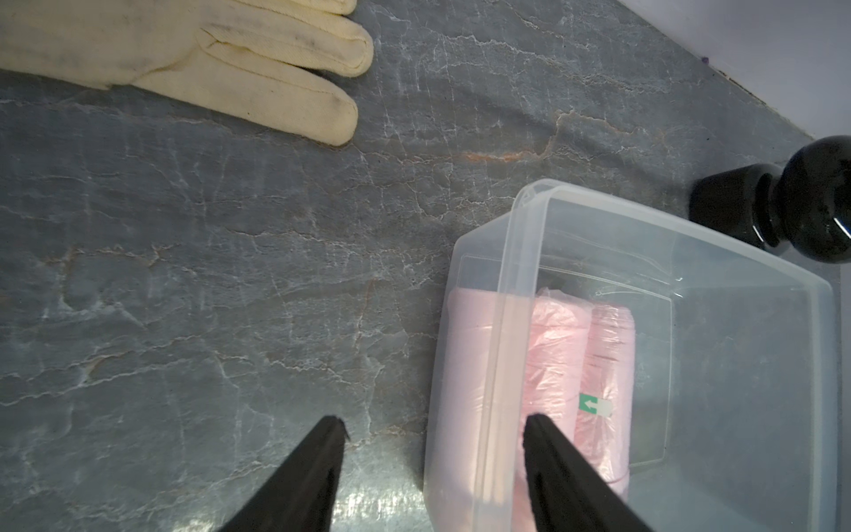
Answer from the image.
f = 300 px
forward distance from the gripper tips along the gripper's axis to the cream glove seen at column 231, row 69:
12.0 cm
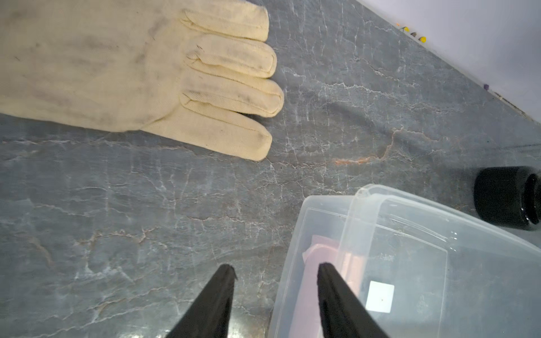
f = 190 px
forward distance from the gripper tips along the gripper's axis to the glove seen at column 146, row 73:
9.7 cm
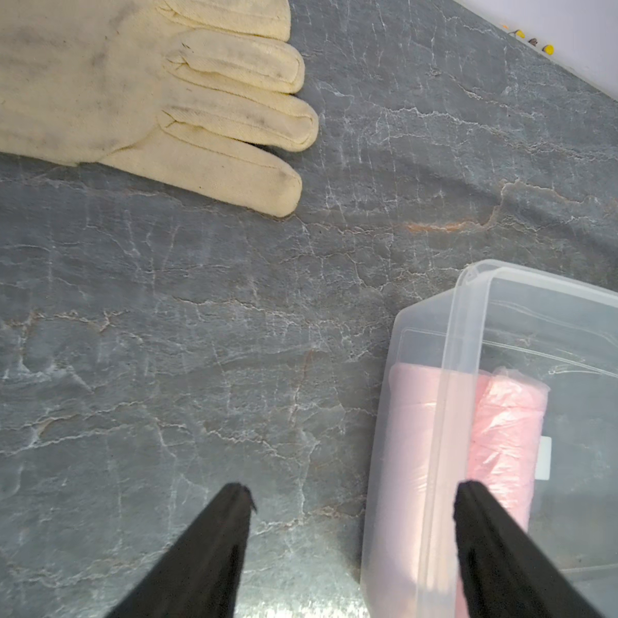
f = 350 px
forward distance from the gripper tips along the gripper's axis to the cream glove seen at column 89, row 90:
14.2 cm
